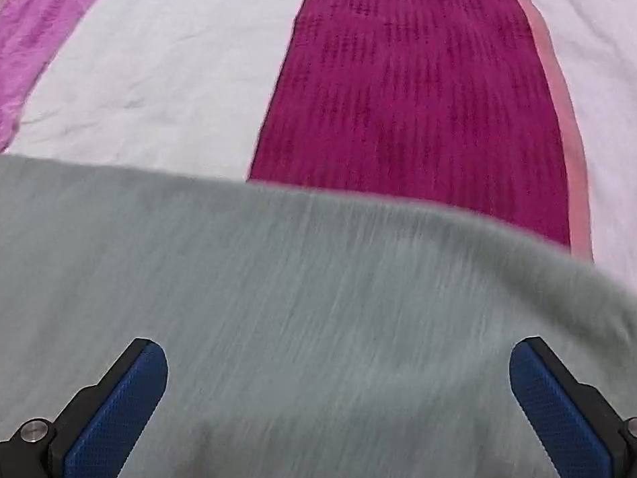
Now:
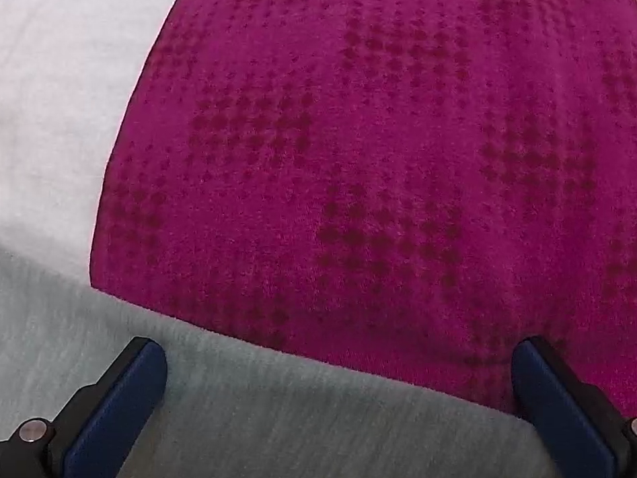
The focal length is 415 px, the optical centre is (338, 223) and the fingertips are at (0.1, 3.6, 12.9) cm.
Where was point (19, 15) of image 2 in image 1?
[155, 58]
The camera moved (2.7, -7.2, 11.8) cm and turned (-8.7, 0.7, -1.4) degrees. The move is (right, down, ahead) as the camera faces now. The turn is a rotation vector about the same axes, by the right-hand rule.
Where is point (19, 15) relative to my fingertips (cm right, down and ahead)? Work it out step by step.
In image 1: (155, 58)
Lens distortion: too large to triangulate
Estimated depth ≈ 16.0 cm
Right of the camera ≈ -18.0 cm
Down from the camera ≈ -11.7 cm
From the fingertips = (right, down, depth) − fingertips = (-18.0, -11.7, 16.0) − (0.1, 3.6, 12.9) = (-18.1, -15.3, 3.1) cm
Between the fingers? no
